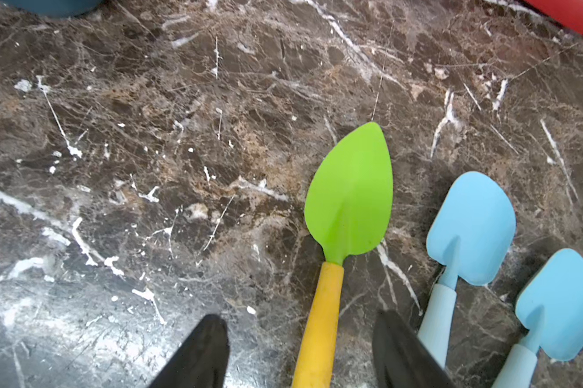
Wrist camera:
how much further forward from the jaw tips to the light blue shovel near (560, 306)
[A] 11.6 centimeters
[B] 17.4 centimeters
[A] 11.6 centimeters
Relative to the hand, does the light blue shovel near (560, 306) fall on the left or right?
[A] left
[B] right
[B] right
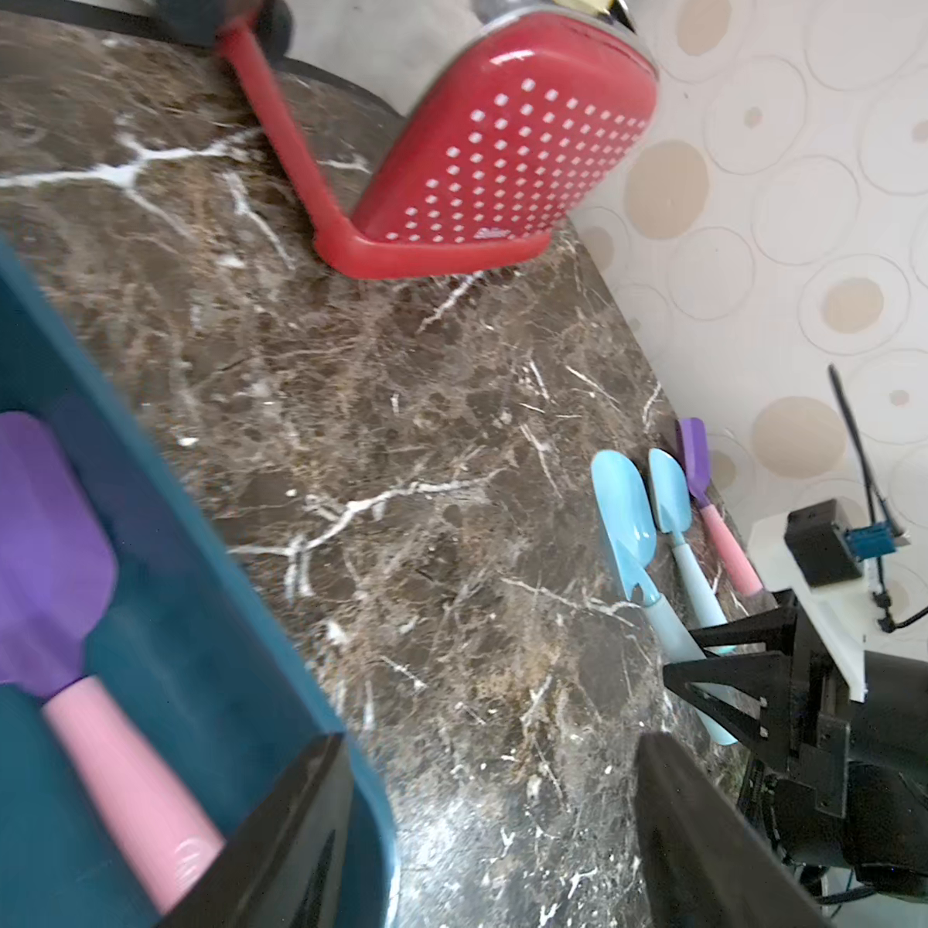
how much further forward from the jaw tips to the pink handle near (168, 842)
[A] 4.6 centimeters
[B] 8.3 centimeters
[A] 4.6 centimeters
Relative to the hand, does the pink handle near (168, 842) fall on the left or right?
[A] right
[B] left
[B] left
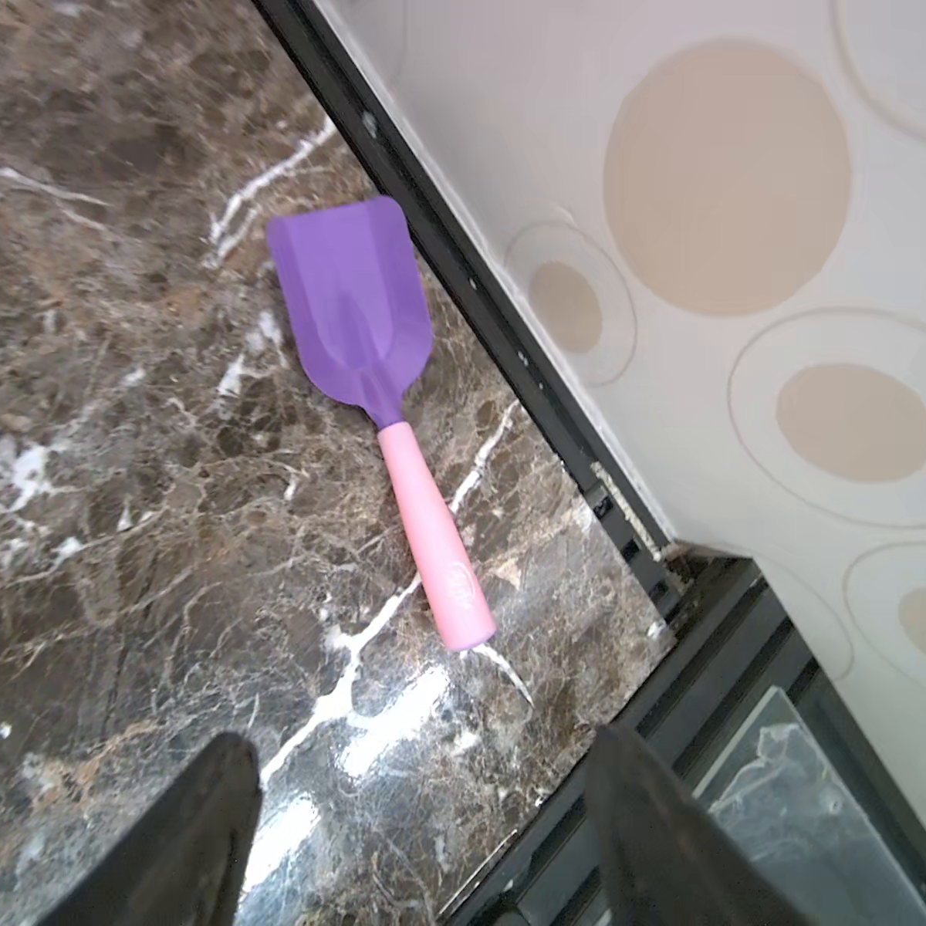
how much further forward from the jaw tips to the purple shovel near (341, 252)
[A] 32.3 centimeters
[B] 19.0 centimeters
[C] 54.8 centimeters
[B] 19.0 centimeters
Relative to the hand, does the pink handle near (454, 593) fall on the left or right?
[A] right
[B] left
[A] right
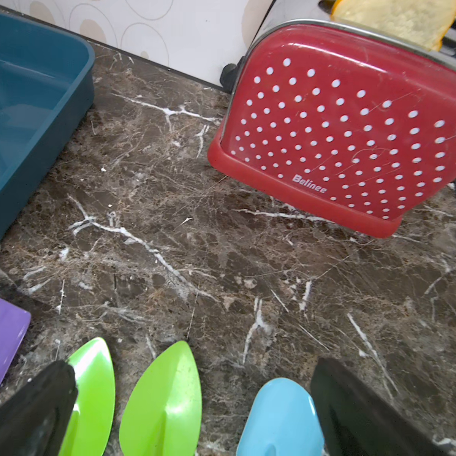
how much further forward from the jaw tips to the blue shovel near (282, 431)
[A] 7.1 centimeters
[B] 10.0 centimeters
[A] 7.1 centimeters
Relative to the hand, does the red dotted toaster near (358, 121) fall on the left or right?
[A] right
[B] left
[A] right
